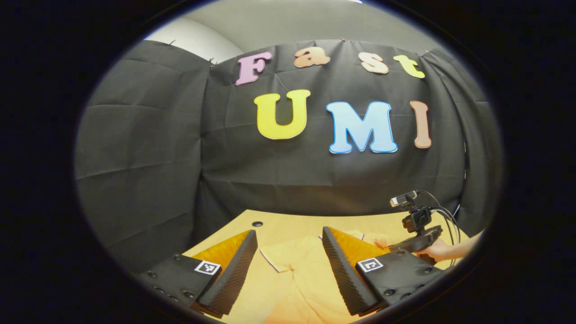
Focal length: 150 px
Which is closest to the camera between the spot at 371,233 and the spot at 264,88? -> The nearer one is the spot at 371,233.
How far is the spot at 331,60 from me, looking through this camera? -> I'd say 64.5cm.
Estimate how far from the lens the spot at 380,127 is. -> Depth: 62.4cm.
